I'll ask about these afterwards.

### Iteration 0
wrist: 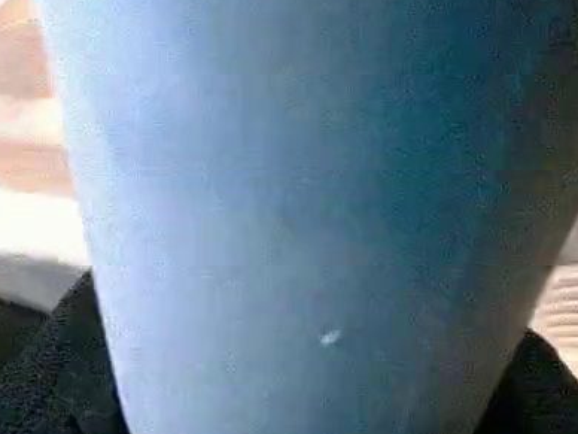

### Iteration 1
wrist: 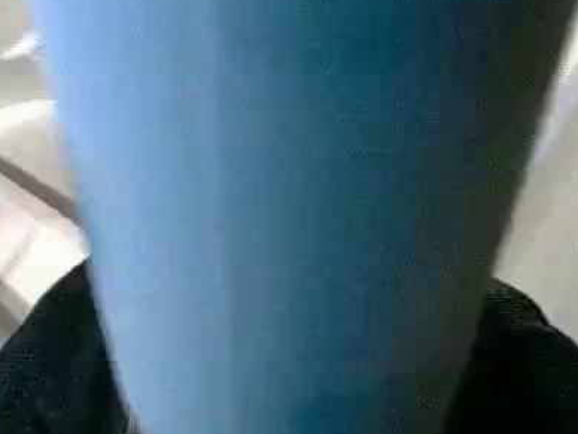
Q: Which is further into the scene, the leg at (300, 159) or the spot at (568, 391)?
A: The spot at (568, 391)
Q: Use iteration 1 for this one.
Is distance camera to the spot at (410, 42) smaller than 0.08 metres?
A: Yes
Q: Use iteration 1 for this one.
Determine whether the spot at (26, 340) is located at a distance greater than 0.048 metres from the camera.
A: Yes
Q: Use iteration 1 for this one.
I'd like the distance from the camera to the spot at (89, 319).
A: About 0.077 metres
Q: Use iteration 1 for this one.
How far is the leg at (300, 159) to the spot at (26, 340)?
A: About 0.049 metres
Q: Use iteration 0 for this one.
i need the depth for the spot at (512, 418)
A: About 0.071 metres
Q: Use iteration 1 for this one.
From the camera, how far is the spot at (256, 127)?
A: About 0.043 metres
